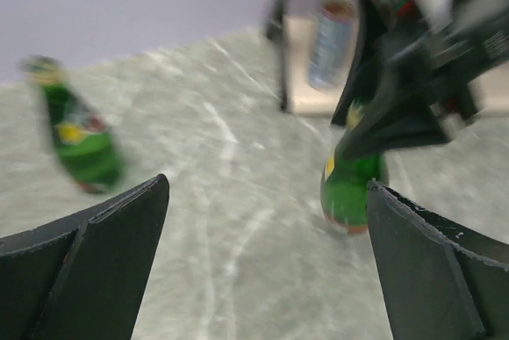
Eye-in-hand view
To move the green bottle at pixel (84, 148) away from the middle of the image, do I slide it right or left?
Answer:
left
If I tell the robot to shift its gripper leftward in the camera frame, will that help it reach the green bottle at pixel (84, 148)?
Answer:
yes
